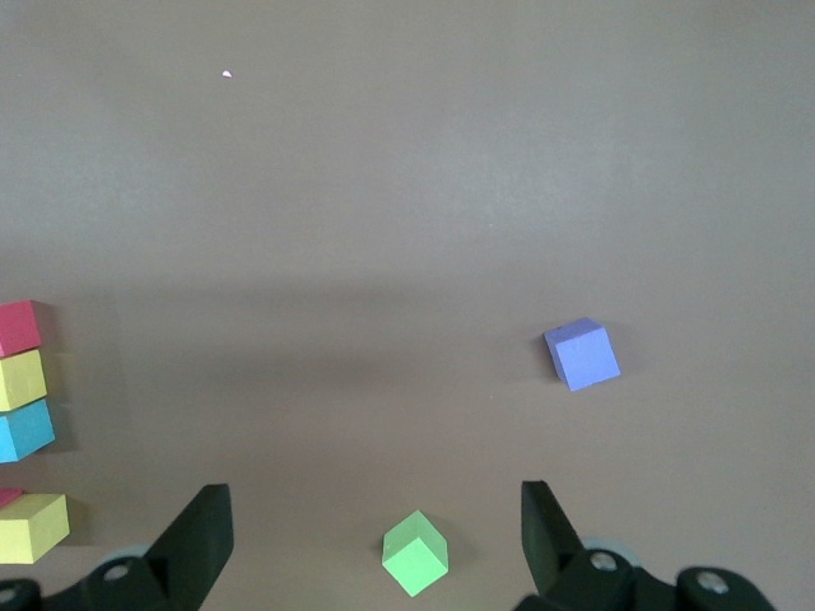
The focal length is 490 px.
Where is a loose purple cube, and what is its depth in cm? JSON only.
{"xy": [582, 353], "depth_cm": 54.8}
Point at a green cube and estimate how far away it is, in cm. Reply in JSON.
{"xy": [417, 554], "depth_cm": 59.4}
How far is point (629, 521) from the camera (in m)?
0.640
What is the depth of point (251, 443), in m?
0.649
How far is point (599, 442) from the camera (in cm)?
62.6
